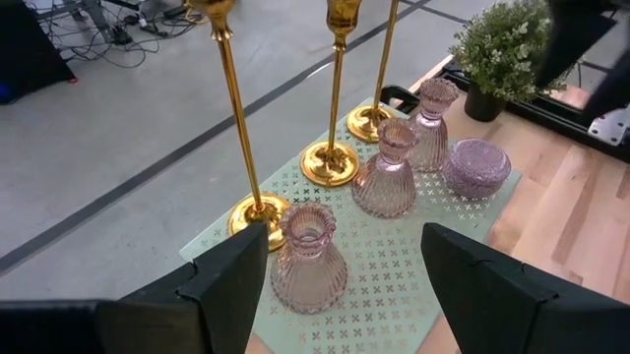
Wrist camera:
How much do the fingers need to go left or right to get in line with the round flower-patterned jar lid? I need it in cm. Digits only. Positive means right.

15.4

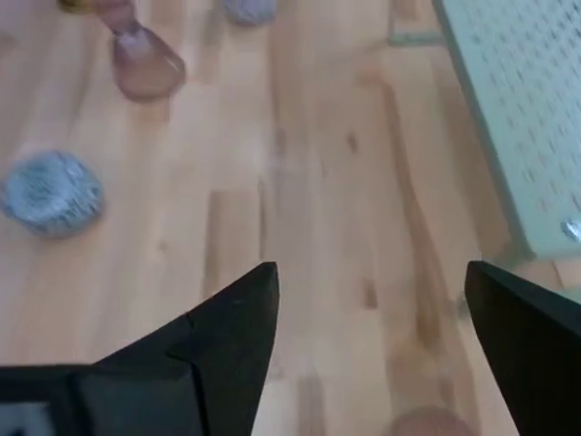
How much do the fingers need to go left or right to get in line with the small patterned jar at pixel 51,193? I need it in cm. Digits only. Count right as positive.

-22.9

